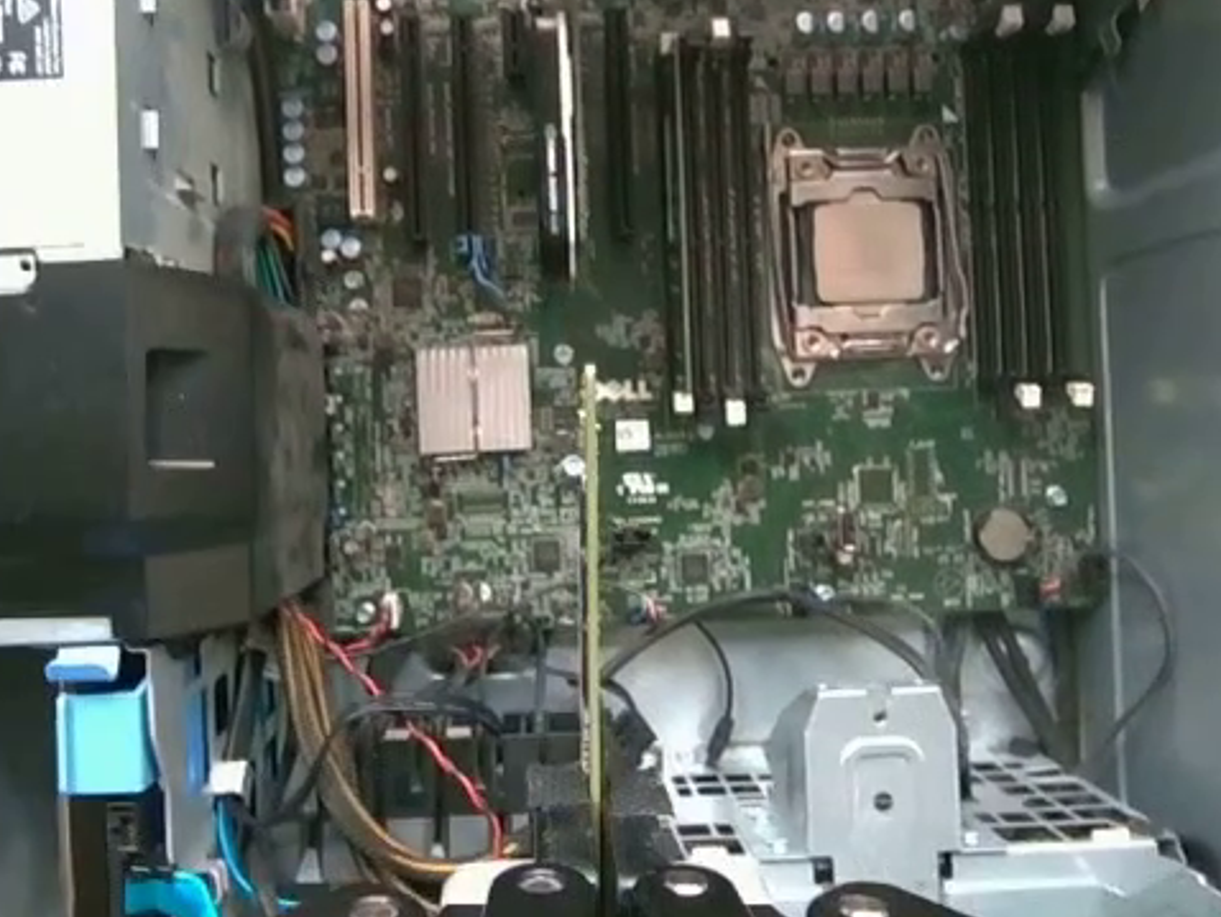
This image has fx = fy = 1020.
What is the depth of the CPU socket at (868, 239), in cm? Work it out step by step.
Real size ~ 8.3 cm
Edges: (865, 149), (872, 358)
Size in the image = sqrt((872 - 865)**2 + (358 - 149)**2) = 209 px
Distance from the camera = focal length * real size / size in the image = 1020 * 8.3 / 209 = 40.5 cm
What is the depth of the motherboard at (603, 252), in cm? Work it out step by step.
Real size ~ 30.8 cm
Edges: (302, 272), (1074, 221)
Size in the image = sqrt((1074 - 302)**2 + (272 - 221)**2) = 774 px
Distance from the camera = focal length * real size / size in the image = 1020 * 30.8 / 774 = 40.6 cm
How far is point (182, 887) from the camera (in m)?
0.264
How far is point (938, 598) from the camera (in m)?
0.403
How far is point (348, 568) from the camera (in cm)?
40.2
